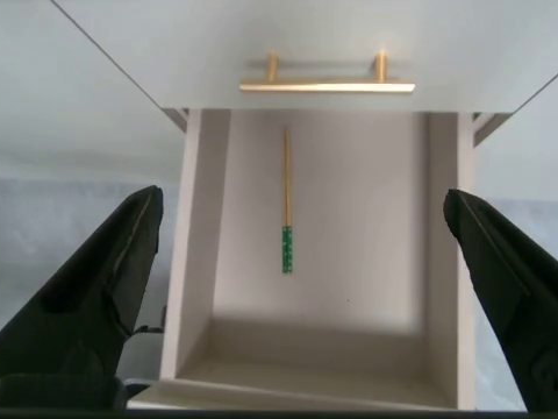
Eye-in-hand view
Is the spot at pixel (x=70, y=234) nearer than 200 centimeters to the camera or not? yes
If I'm looking through this camera, how far away is the spot at pixel (x=287, y=305)? Reply in plain English. I'd say 53.4 centimeters.
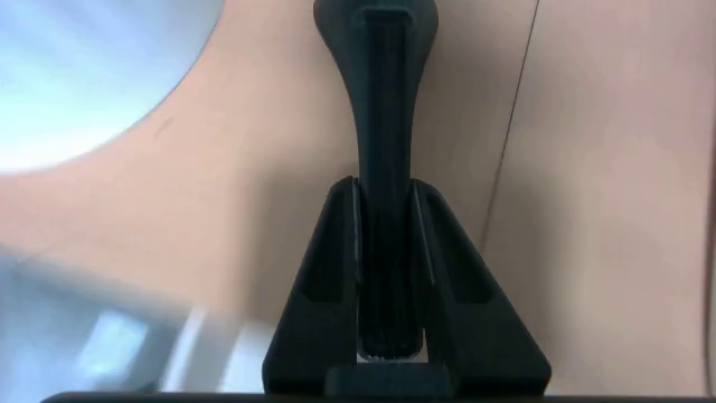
Is the spot at pixel (x=207, y=56) nearer than 20 centimeters to the camera or not? yes
If I'm looking through this camera, how far away is the spot at pixel (x=345, y=113)? Reply in plain English. I'd say 16.2 centimeters.
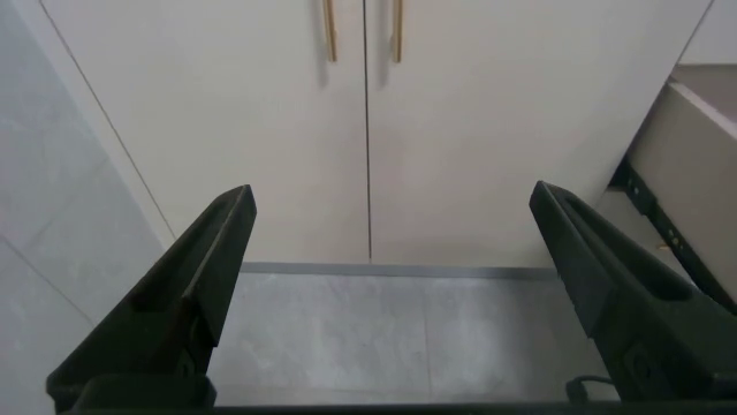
Is the cupboard doors at (x=373, y=93) nearer than 100 centimeters to the camera or not? yes
If I'm looking through this camera, how far away is the spot at pixel (x=485, y=242)? Reply in plain English. I'd say 67.8 centimeters.
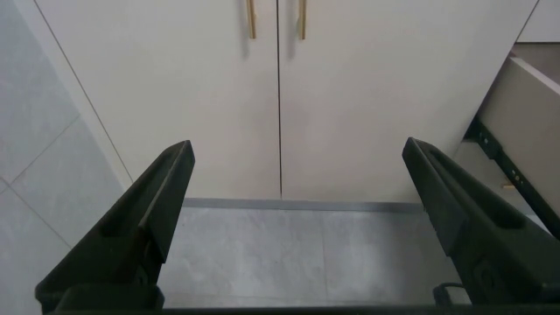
Is the spot at pixel (x=307, y=265) nearer than 100 centimeters to the camera or not? yes
If I'm looking through this camera, how far away is the closed cabinet doors at (x=284, y=87)? Reply in plain English. I'd say 50.4 centimeters.
